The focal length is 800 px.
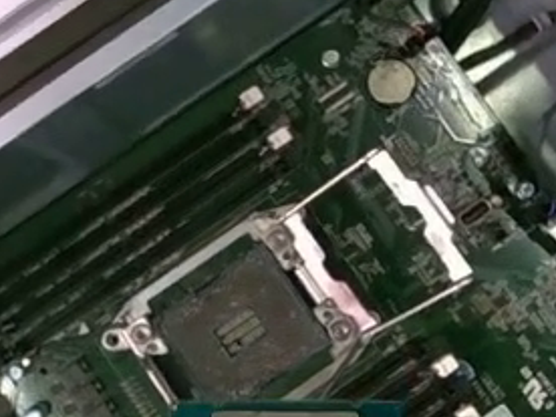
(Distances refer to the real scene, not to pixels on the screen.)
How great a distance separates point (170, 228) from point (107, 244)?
28 mm

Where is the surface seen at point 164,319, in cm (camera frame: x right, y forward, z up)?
(-4.8, 33.7, -4.7)

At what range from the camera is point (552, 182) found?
0.363 m

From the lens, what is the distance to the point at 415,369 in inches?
13.31

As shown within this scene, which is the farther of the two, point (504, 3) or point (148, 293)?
point (504, 3)

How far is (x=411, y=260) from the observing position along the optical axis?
0.346 meters

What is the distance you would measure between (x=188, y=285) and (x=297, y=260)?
0.047m

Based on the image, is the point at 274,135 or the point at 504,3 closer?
the point at 274,135

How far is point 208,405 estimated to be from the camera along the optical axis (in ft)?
0.510

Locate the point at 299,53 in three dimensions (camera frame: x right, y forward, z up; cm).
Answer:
(0.9, 34.8, 6.7)

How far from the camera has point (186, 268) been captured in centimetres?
34.0

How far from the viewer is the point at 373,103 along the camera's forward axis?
1.140 ft

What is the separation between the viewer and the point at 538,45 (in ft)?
1.200

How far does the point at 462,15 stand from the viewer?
359mm

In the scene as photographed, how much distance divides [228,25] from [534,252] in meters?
0.169

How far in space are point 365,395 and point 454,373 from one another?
0.037 meters

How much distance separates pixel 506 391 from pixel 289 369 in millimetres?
93

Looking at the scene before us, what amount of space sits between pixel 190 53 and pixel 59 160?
0.068 m

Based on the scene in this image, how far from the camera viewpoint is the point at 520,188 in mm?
348

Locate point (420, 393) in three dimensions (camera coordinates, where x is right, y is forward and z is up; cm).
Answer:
(5.9, 33.7, -7.7)

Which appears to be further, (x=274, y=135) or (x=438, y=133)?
(x=438, y=133)
